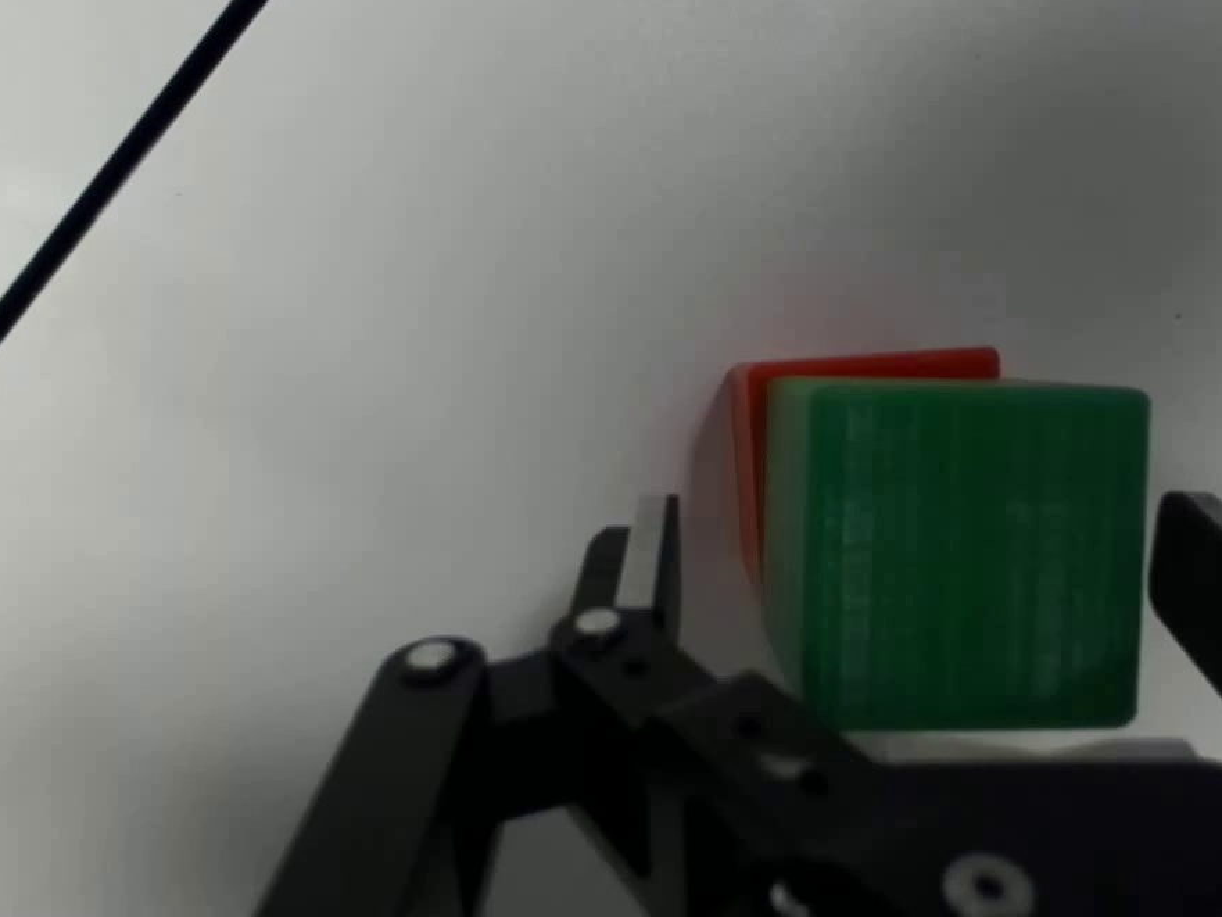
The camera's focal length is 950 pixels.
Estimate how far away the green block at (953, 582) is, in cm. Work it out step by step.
Physical span ≈ 5.1 cm
Edge pixels: (950, 727), (959, 383)
Span in the image = √((959 − 950)² + (727 − 383)²) = 344 px
Distance = focal length × physical span ÷ span in the image = 950 × 5.1 ÷ 344 = 14.1 cm
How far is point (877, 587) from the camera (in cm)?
13.9
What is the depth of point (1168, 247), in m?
0.23
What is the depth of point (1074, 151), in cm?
23.2
